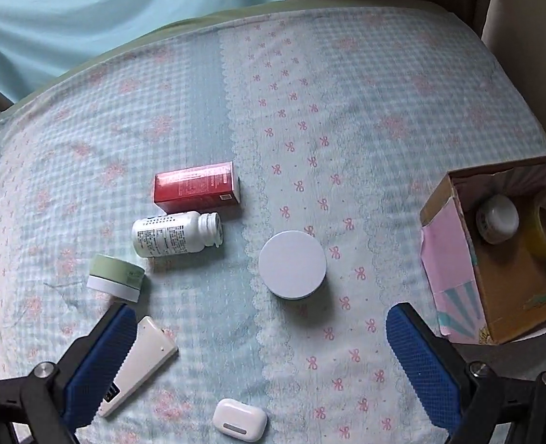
<question>Pixel column 254, row 211 — depth? Tell me briefly.</question>
<answer>Maybe 37.0 centimeters.</answer>
<question>Pixel column 125, row 205 — depth? Tell me briefly.</question>
<answer>Maybe 39.3 centimeters.</answer>
<question>Pixel column 269, row 132 — depth? Tell me briefly.</question>
<answer>Maybe 40.6 centimeters.</answer>
